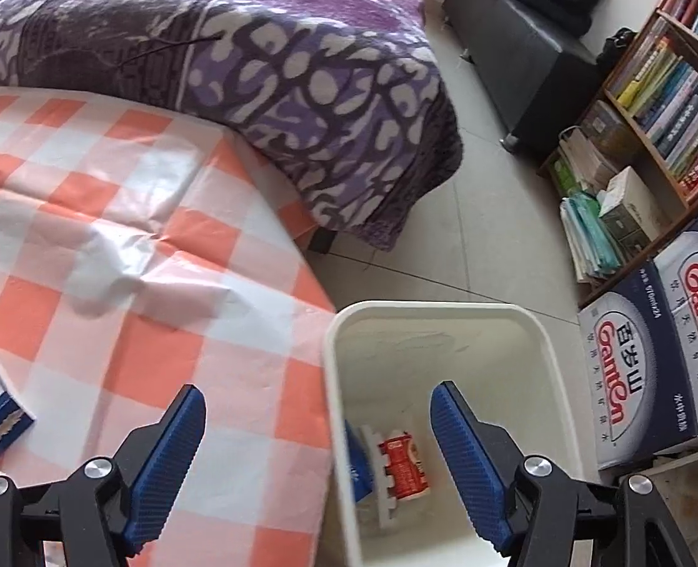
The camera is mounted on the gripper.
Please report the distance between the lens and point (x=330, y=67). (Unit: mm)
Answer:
360
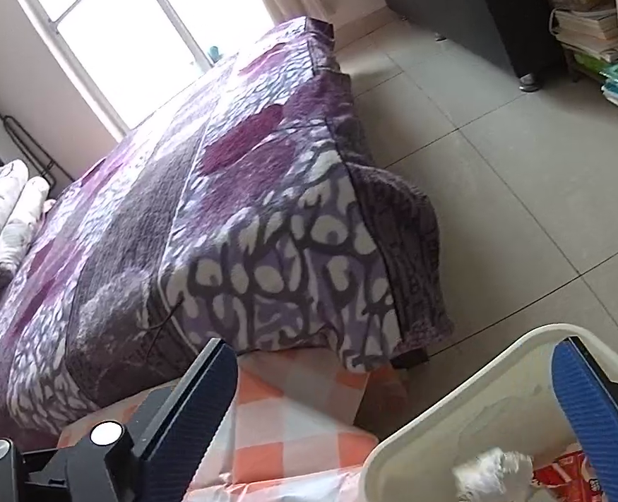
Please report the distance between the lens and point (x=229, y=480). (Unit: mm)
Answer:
390
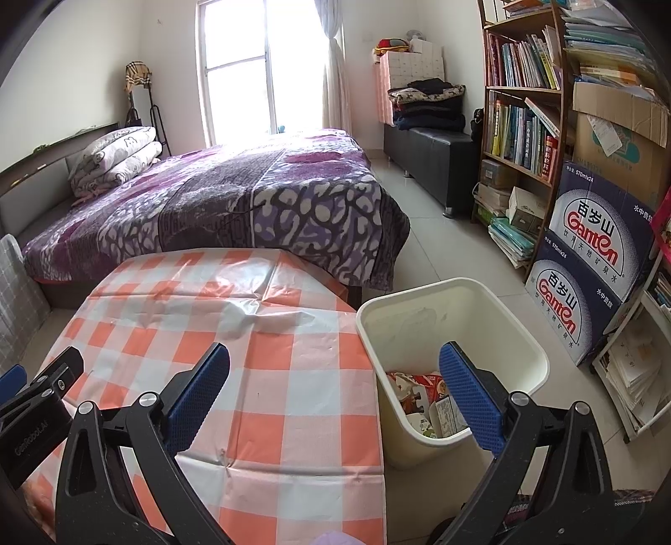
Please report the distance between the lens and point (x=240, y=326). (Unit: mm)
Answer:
325
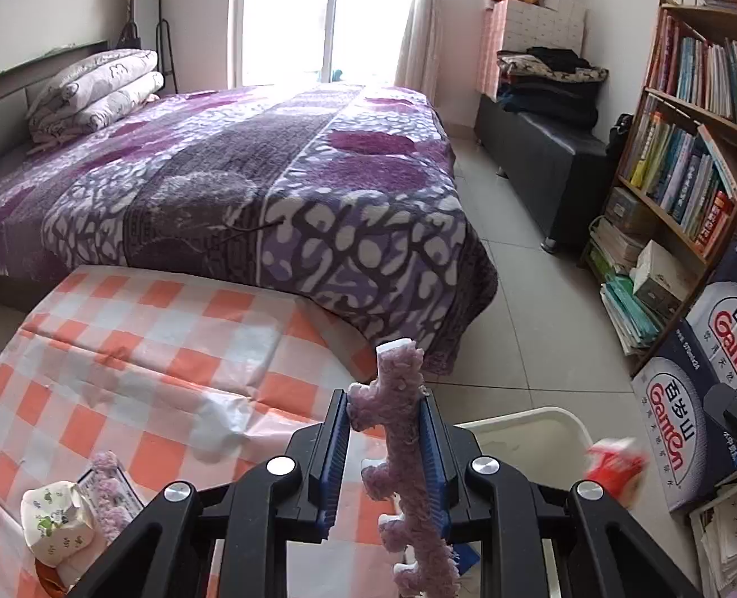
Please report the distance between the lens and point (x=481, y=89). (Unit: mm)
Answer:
1767
